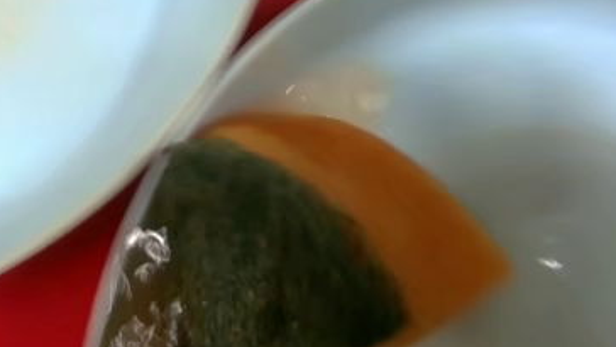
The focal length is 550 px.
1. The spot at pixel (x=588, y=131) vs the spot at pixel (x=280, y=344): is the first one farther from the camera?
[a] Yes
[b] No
a
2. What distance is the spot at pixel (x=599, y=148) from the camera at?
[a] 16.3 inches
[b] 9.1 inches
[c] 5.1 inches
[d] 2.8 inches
c
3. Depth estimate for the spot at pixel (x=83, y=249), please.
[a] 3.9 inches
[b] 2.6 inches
a
